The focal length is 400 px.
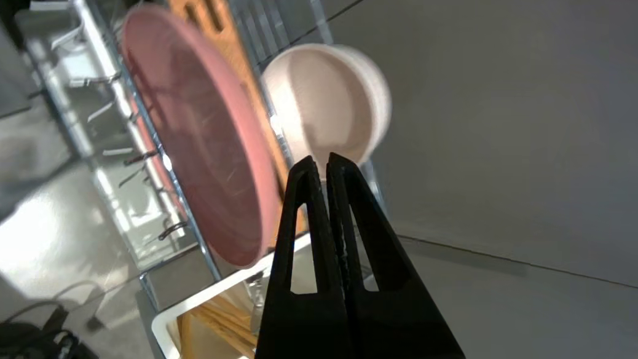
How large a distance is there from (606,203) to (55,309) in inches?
33.90

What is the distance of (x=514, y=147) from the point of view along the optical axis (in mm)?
390

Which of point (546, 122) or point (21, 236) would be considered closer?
point (546, 122)

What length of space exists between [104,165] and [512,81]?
52.9 cm

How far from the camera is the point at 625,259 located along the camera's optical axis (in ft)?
1.131

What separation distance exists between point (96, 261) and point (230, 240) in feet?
1.679

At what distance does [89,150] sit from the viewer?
0.560 metres

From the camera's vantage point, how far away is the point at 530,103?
361 millimetres

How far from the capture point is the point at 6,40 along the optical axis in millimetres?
370

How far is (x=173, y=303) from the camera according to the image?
313mm

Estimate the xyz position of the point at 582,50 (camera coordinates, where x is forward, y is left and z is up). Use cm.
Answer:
(31.2, -19.6, 9.6)

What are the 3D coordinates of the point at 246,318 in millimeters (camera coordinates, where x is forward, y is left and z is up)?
(361, 68, -128)

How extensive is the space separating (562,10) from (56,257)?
2.699 ft

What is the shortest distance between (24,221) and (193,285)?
1.750ft

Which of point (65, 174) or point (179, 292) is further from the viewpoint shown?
point (65, 174)

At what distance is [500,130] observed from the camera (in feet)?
1.294

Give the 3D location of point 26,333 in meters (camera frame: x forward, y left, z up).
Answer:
(0.708, 0.555, -0.291)

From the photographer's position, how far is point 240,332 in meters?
0.349

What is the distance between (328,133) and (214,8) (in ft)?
0.510

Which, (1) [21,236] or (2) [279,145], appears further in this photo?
(1) [21,236]

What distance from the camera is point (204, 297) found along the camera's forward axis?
314mm
